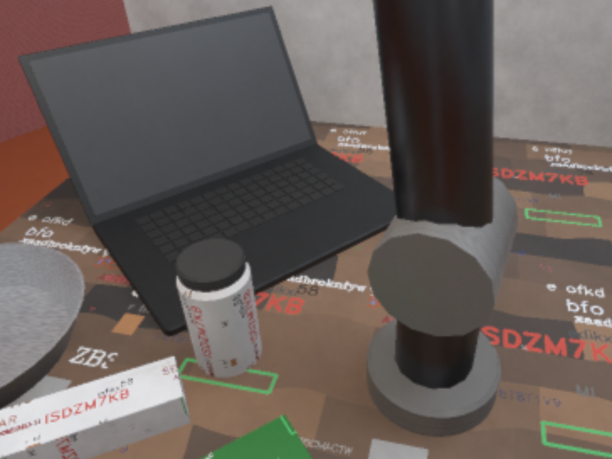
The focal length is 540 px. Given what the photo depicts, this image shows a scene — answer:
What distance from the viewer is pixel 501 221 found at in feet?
1.268

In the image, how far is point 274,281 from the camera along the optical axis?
0.621m

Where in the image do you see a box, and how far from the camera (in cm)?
(54, 432), 44.7 cm

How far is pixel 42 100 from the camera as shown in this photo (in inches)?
27.49

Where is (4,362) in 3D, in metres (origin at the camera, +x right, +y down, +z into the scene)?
(-0.292, 0.129, 0.558)

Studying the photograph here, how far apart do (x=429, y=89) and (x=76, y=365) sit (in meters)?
0.438

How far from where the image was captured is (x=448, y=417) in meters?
0.438

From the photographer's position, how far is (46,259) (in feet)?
2.087

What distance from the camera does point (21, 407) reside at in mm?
470

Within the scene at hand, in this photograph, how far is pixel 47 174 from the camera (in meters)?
2.487

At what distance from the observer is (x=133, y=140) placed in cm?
74.8

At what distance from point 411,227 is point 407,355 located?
0.140 meters

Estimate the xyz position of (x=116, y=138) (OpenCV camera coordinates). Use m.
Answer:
(-0.247, -0.120, 0.738)

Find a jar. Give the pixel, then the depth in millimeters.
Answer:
(219, 306), 466 millimeters
